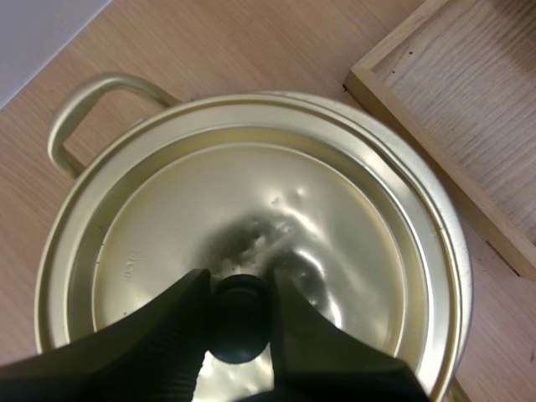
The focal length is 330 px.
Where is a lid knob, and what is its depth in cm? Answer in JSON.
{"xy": [240, 323], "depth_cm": 11.2}
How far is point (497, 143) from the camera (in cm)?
19.1
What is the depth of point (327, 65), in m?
0.21
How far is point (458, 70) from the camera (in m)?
0.19
